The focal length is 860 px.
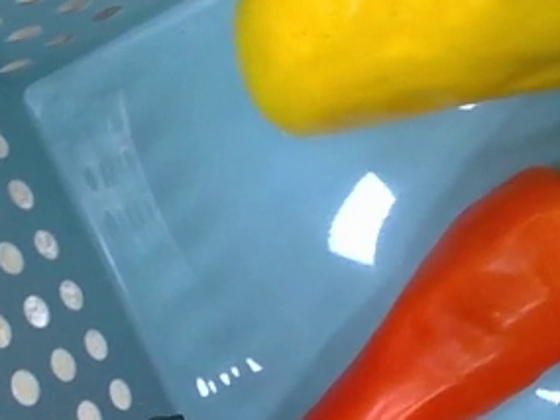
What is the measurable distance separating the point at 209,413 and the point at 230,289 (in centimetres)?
3.8

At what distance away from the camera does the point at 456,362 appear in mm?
191

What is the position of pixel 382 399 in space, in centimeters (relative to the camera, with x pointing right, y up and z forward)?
(2.5, -4.5, 20.2)

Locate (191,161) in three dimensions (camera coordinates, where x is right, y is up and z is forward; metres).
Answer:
(-0.024, 0.013, 0.243)

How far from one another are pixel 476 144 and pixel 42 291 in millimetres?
118

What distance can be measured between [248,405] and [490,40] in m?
0.13

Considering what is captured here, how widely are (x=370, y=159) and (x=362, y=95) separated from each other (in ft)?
0.15

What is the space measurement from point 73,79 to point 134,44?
0.02 metres

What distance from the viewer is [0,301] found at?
0.21 meters

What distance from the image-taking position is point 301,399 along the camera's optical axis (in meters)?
0.24

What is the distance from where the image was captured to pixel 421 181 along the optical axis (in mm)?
225

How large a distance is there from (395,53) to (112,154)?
0.341ft

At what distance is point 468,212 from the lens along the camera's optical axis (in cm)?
19.3

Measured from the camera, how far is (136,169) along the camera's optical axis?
0.811 ft

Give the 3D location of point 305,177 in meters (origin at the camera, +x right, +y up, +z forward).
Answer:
(0.008, 0.009, 0.234)

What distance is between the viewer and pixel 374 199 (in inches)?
9.04

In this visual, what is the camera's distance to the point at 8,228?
0.22m

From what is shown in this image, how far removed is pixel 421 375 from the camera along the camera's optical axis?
19.6 centimetres
